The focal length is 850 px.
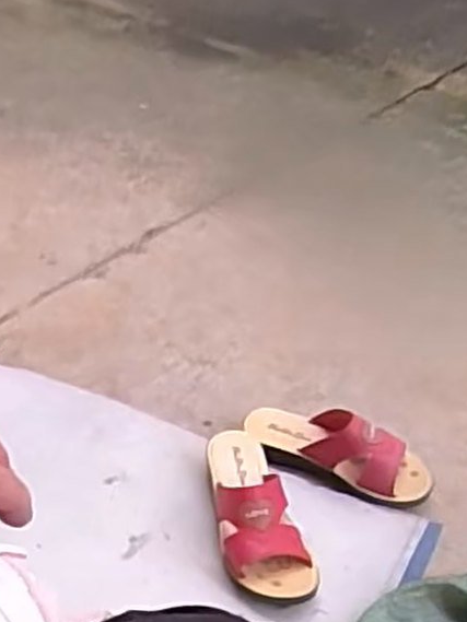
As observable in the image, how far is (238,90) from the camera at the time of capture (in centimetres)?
190.4

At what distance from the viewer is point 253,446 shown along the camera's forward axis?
984 mm

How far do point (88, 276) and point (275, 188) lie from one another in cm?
45.0

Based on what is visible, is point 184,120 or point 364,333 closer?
point 364,333

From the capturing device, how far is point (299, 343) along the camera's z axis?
1.194 metres

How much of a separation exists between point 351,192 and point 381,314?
1.302 ft

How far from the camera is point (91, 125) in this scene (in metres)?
1.763

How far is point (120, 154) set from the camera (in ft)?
5.376

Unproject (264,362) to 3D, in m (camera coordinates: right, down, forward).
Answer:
(0.043, 0.072, 1.158)

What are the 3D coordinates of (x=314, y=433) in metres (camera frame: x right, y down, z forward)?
(0.097, 0.148, 1.002)

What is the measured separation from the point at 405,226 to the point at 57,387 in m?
0.718

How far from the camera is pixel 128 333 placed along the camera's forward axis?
1.202m

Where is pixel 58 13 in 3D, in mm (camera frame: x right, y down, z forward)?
(-440, -746, 2263)

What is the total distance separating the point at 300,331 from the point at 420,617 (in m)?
0.493

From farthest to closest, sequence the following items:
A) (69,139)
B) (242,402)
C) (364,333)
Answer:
(69,139)
(364,333)
(242,402)

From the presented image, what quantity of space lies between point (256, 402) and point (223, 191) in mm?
576

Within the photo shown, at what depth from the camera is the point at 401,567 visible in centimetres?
86.9

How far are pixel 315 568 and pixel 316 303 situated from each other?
515 millimetres

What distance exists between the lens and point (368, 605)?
824 millimetres

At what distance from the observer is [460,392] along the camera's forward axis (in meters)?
1.105

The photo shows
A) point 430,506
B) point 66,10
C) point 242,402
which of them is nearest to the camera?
point 430,506

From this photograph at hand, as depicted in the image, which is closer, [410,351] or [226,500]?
[226,500]

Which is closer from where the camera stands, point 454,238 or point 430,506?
point 430,506
